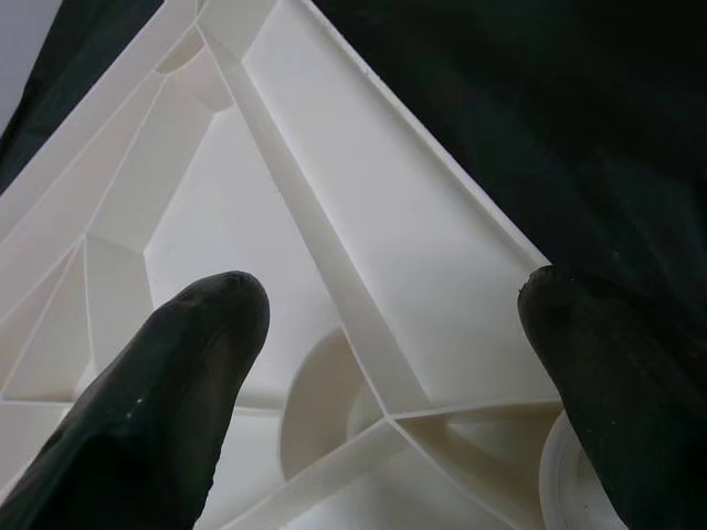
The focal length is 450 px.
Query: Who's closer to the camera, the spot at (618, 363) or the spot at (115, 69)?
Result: spot at (618, 363)
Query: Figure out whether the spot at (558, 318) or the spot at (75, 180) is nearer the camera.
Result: spot at (558, 318)
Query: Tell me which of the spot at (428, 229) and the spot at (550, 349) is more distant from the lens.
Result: spot at (428, 229)
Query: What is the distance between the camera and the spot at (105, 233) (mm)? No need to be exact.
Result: 242
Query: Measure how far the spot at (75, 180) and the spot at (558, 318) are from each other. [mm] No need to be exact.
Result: 285
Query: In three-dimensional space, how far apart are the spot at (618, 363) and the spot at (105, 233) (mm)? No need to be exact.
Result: 253
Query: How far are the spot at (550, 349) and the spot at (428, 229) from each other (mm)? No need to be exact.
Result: 65
